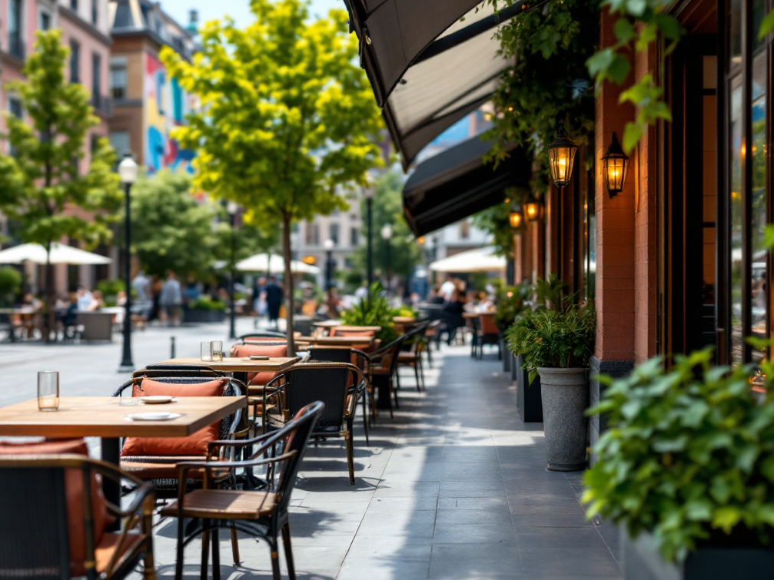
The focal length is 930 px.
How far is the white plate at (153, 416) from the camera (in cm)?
429.3
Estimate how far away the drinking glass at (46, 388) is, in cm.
460.9
